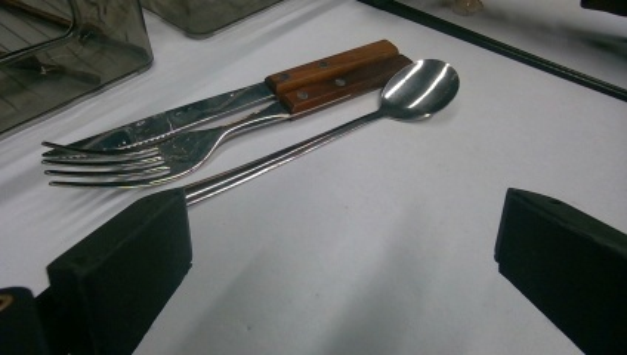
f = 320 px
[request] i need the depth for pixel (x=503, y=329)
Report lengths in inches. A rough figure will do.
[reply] Roughly 5 inches.
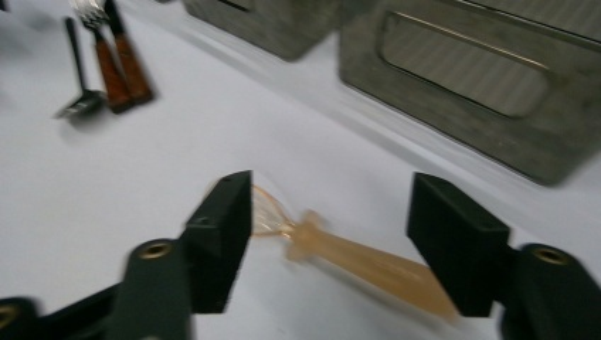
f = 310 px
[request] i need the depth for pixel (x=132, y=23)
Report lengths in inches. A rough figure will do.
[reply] Roughly 12 inches.
